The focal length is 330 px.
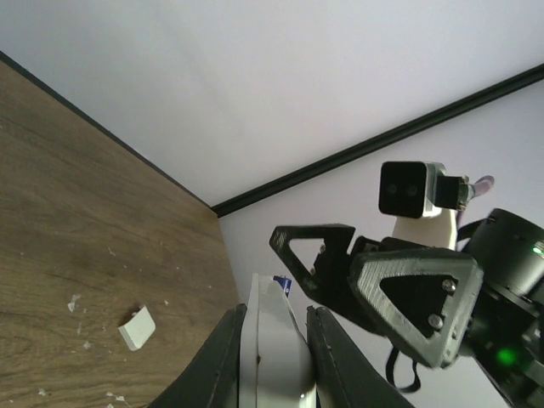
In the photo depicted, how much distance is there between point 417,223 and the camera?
0.250 meters

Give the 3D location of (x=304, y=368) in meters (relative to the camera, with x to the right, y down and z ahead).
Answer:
(0.006, 0.031, 0.063)

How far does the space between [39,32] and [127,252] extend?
30.0cm

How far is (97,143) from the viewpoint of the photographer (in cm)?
50.9

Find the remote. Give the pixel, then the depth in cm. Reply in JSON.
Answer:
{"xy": [276, 357], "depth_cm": 6.6}

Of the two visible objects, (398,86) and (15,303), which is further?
(398,86)

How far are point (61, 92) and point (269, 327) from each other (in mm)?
562

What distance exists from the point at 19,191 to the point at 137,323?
20.0cm

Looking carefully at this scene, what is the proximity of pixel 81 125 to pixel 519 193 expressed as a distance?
0.913 metres

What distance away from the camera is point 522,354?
0.825ft

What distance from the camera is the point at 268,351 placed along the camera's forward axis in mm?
68

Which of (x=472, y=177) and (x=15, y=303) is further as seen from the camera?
(x=472, y=177)

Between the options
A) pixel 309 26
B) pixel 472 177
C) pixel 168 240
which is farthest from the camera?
pixel 472 177

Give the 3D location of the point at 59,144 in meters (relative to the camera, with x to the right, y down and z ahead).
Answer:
(-0.280, -0.080, 0.426)

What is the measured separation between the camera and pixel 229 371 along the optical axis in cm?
6.0

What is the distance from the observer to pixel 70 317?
13.25 inches

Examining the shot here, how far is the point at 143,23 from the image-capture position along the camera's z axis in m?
0.444

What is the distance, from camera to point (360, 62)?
640 millimetres
